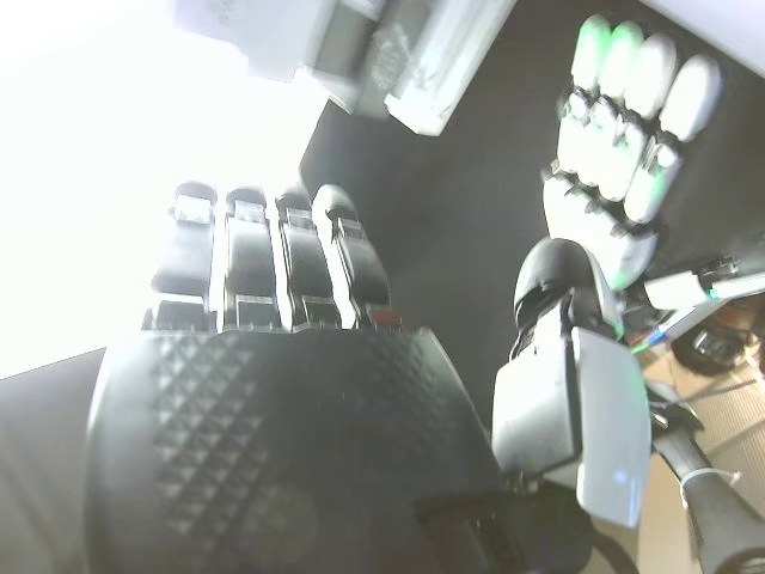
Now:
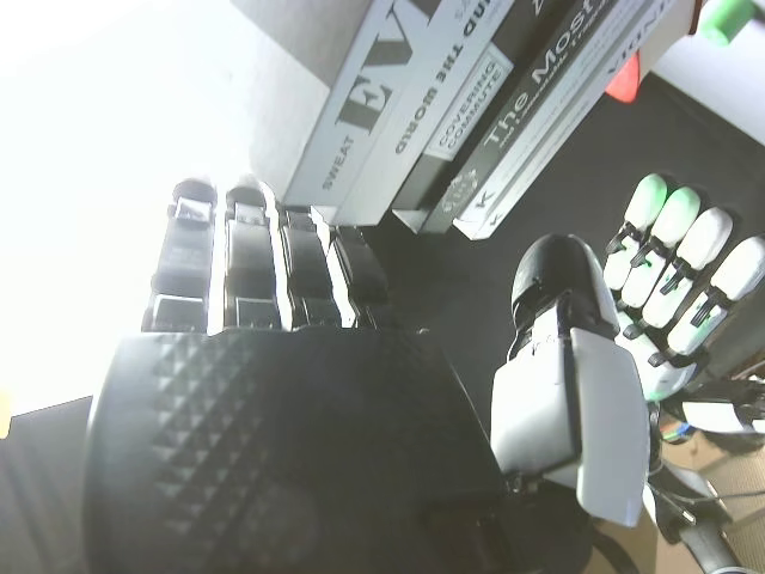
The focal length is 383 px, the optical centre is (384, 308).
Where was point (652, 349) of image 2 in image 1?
[611, 222]
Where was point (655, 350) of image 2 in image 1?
[615, 223]
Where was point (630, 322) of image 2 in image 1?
[590, 200]
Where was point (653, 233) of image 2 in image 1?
[602, 92]
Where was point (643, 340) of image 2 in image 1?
[604, 215]
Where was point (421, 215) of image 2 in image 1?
[356, 85]
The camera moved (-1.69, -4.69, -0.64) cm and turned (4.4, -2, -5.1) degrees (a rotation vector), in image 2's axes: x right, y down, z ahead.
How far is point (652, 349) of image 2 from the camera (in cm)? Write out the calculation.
In image 1: (611, 222)
Lens distortion: too large to triangulate
Estimated depth ~ 23.6 cm
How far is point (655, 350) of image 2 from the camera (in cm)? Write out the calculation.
In image 1: (615, 223)
Lens distortion: too large to triangulate
Estimated depth ~ 23.5 cm
